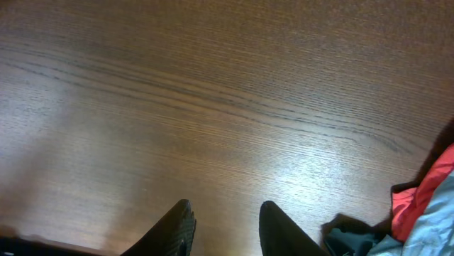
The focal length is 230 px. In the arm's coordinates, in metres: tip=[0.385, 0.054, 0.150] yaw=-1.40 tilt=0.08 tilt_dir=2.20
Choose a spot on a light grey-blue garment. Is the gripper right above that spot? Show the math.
Light grey-blue garment: pixel (429, 241)
Going straight down, the gripper lands at: (237, 92)
Offset right in the picture ≈ 0.226 m
Offset up in the picture ≈ -0.161 m
Picture right, in the arm's axes = (cos(yaw), sin(yaw)) = (cos(-1.40), sin(-1.40)) = (0.170, -0.985)
Picture up, in the arm's axes = (-sin(yaw), cos(yaw)) = (0.985, 0.170)
Move = offset right × picture right + offset up × picture up = 0.226 × (0.170, -0.985) + (-0.161) × (0.985, 0.170) = (-0.120, -0.250) m
New position = tip + move = (0.385, 0.054) + (-0.120, -0.250) = (0.265, -0.196) m
Length of the move = √((-0.120)² + (-0.250)²) = 0.277 m
Lined up (within 0.02 m)? 0.277 ≥ 0.02, so no
